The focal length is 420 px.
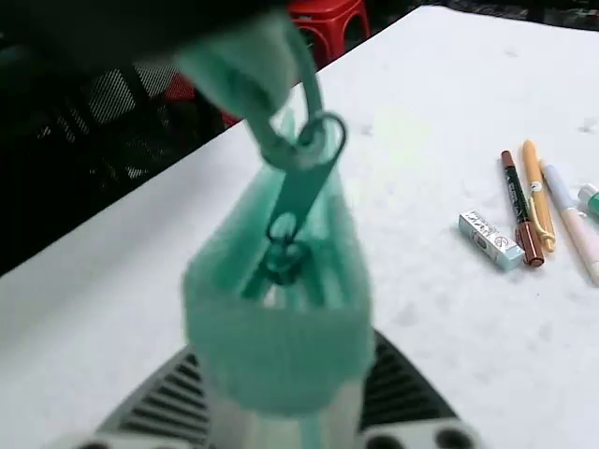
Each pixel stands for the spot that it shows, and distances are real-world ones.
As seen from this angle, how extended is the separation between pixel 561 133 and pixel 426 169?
133 millimetres

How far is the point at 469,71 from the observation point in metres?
0.513

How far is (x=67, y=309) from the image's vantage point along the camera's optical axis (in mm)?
393

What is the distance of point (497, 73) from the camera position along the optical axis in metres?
0.499

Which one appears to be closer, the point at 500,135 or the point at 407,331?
the point at 407,331

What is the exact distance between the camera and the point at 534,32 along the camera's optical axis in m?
0.544

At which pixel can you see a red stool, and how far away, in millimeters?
(323, 21), 1586 millimeters

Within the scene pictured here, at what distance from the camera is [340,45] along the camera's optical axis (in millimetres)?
1663

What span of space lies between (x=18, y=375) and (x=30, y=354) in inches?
0.74

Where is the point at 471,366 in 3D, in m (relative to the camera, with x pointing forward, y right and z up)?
(0.283, 0.114, -0.091)

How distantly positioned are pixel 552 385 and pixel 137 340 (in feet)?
1.004

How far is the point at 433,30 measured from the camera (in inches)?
23.61

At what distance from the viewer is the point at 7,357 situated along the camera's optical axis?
0.371 metres

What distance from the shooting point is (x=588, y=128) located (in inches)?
16.07

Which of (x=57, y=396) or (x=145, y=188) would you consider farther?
(x=145, y=188)

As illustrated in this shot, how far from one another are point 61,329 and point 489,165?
1.380ft

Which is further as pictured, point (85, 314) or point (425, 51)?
point (425, 51)

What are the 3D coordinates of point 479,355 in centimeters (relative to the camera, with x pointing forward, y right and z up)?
(28.6, 12.1, -8.6)
